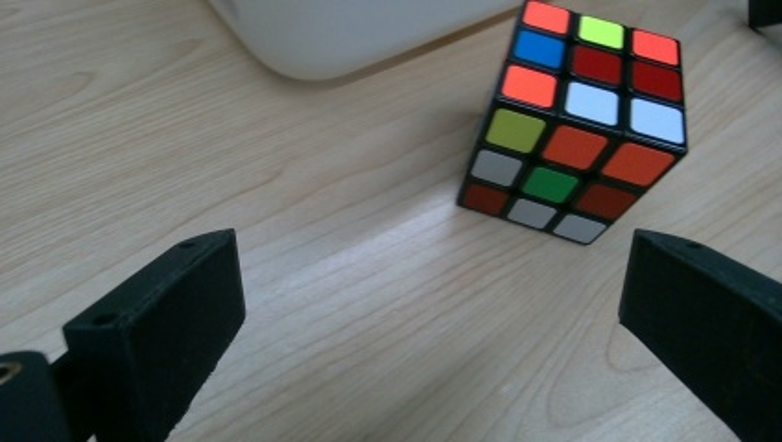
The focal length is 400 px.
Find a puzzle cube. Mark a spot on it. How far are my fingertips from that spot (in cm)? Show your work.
Where the fingertips would meet: pixel (425, 248), depth ~ 11.4 cm
Puzzle cube: pixel (581, 140), depth ~ 11.8 cm
Ahead = object depth - fingertip depth = 11.8 - 11.4 = 0.4 cm
Right of the fingertips ~ 4.7 cm
Down from the fingertips ~ -3.1 cm
Straight-line distance = sqrt(ahead**2 + right**2 + down**2) = sqrt(0.4**2 + 4.7**2 + (-3.1)**2) = 5.6 cm
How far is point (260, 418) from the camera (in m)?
0.12
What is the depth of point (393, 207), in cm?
16.1
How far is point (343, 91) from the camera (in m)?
0.19
